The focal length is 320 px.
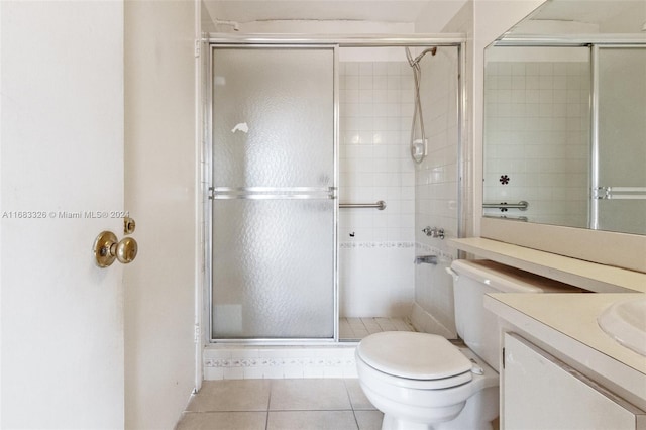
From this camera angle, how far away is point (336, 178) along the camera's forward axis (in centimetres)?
191

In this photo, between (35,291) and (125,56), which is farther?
(125,56)

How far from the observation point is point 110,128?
67 cm

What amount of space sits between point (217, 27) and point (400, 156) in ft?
5.48

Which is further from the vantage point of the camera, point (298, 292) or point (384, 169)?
point (384, 169)

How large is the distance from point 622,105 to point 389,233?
177cm

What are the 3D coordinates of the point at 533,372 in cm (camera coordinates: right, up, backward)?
(41, -31, -62)

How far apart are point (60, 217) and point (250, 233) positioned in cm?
139

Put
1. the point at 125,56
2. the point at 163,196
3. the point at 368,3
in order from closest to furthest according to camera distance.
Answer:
the point at 125,56 < the point at 163,196 < the point at 368,3

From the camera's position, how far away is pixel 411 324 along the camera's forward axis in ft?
8.34

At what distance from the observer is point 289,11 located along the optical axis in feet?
7.92

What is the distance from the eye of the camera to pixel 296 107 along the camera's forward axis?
6.23 feet

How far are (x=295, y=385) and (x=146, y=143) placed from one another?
1454 mm

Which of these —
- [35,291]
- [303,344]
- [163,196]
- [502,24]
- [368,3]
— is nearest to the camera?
[35,291]

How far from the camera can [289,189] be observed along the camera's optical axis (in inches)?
75.3

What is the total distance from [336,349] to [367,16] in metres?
2.44

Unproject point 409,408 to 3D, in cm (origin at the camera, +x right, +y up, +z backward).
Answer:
(29, -64, -105)

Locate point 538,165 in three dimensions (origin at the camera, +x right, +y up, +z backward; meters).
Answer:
(0.94, 0.22, -1.38)

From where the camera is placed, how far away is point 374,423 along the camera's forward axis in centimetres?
149

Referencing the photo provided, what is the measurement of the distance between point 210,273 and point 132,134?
1046 mm

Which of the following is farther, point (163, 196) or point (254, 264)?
point (254, 264)

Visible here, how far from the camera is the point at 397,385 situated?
3.44ft

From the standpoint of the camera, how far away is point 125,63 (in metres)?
1.01
